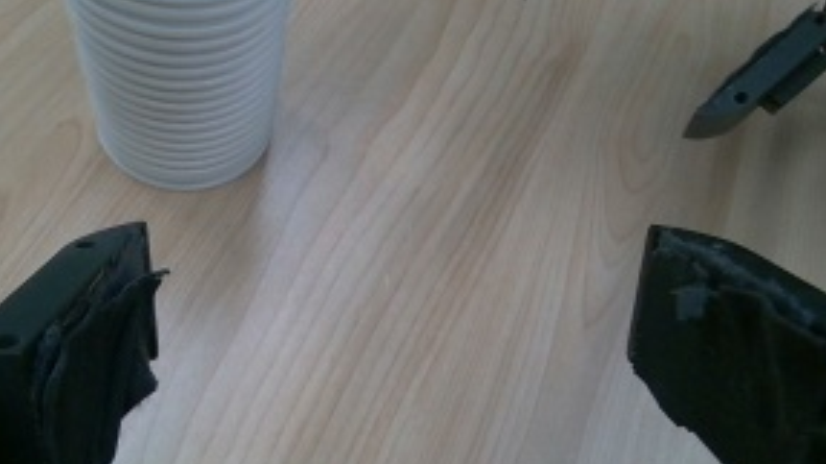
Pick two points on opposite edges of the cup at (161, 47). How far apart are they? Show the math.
True span ≈ 6.7 cm
Edge pixels: (76, 47), (283, 47)
Span in the image = 283 - 76 = 207 px
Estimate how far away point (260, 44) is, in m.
0.199
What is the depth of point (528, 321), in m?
0.245
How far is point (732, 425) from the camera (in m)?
0.079
